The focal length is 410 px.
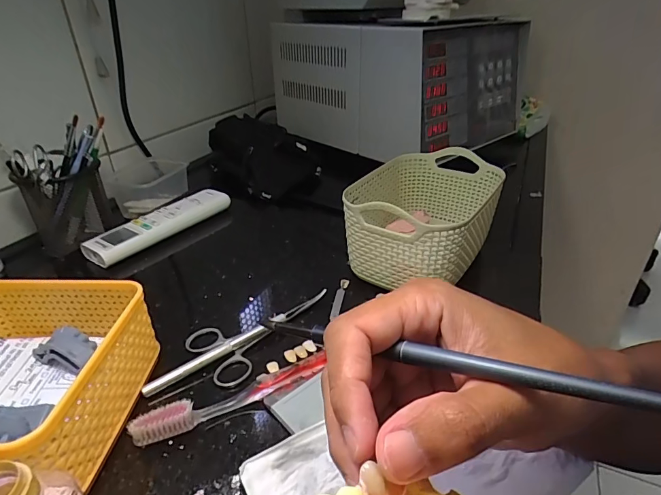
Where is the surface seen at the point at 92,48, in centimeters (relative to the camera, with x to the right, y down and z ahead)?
(-33.9, -28.3, 58.1)

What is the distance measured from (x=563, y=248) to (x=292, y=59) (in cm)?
84.2

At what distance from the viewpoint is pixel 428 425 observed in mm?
125

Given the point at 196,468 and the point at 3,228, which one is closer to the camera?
the point at 196,468

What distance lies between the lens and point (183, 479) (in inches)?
9.26

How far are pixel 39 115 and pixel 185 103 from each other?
2.143 feet

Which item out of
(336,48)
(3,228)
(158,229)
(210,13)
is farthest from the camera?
(210,13)

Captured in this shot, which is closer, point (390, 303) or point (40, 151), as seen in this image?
point (390, 303)

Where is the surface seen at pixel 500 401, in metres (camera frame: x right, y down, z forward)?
(0.055, 0.050, 0.132)

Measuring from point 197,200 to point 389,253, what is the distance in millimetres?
282

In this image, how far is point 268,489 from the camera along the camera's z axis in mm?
225

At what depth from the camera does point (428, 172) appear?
1.541ft

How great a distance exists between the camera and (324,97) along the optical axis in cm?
74.9

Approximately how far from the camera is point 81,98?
1.980 ft

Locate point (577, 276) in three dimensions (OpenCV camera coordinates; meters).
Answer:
(0.682, 0.080, 1.128)

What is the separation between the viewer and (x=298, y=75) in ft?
2.47

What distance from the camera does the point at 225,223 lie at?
520 millimetres

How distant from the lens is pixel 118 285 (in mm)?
296

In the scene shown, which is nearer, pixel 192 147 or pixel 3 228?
pixel 3 228

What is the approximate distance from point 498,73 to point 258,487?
29.22 inches

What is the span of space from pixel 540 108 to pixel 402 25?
1.481ft

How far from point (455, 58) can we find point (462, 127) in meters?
0.11

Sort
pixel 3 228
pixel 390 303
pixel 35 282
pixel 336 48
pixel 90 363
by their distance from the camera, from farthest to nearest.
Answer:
pixel 336 48
pixel 3 228
pixel 35 282
pixel 90 363
pixel 390 303
